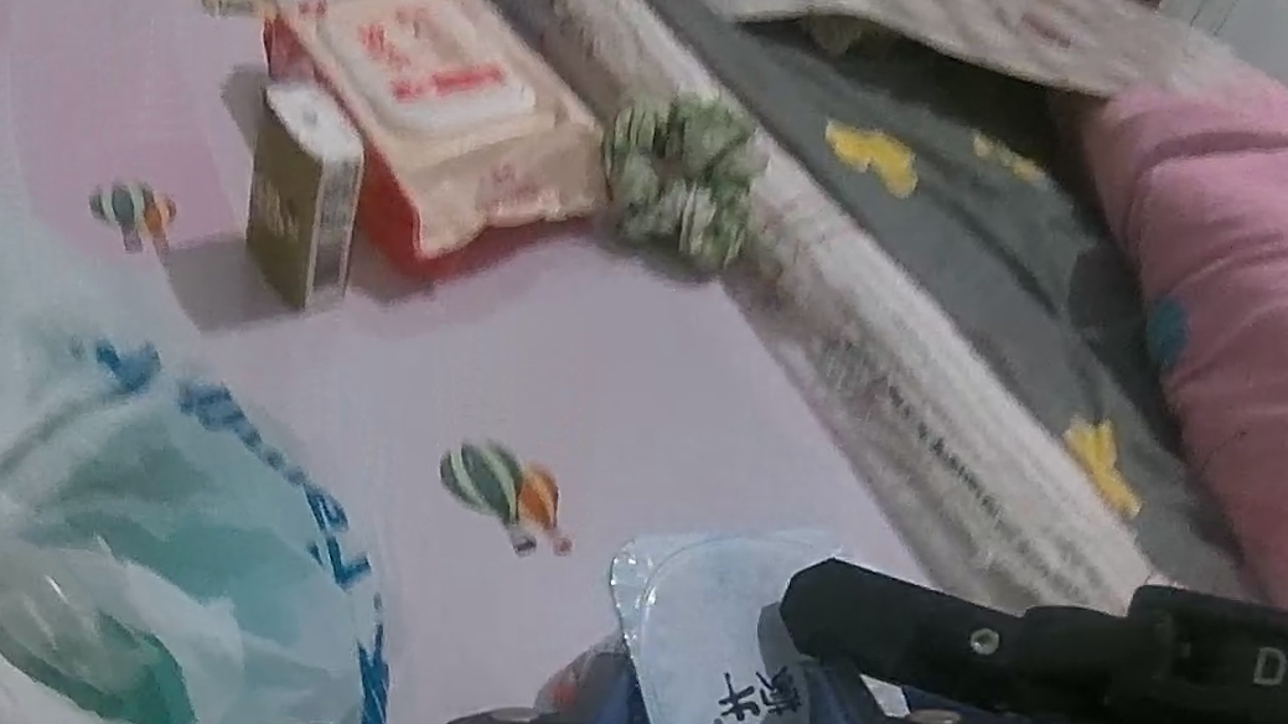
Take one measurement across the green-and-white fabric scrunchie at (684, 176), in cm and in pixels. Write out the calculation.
True size: about 7.1 cm
Opposite edges: (602, 157), (750, 193)
Size in pixels = sqrt((750 - 602)^2 + (193 - 157)^2) = 152 px
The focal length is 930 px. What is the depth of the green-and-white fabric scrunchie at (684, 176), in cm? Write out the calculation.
Distance from the camera = focal length * true size / size in pixels = 930 * 7.1 / 152 = 43.4 cm
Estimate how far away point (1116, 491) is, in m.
0.425
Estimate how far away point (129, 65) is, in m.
0.391
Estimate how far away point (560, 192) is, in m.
0.397
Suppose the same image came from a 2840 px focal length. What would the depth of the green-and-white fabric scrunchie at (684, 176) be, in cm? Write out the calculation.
Distance from the camera = focal length * true size / size in pixels = 2840 * 7.1 / 152 = 132.7 cm
